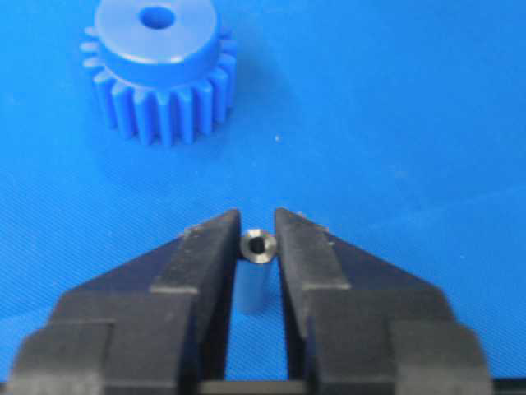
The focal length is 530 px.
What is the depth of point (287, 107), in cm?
25.2
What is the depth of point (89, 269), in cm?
20.2
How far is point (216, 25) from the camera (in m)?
0.214
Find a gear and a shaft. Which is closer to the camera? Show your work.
Gear: at (156, 70), depth ≈ 20.3 cm
Shaft: at (257, 246), depth ≈ 15.6 cm
Depths: 15.6 < 20.3
Answer: shaft
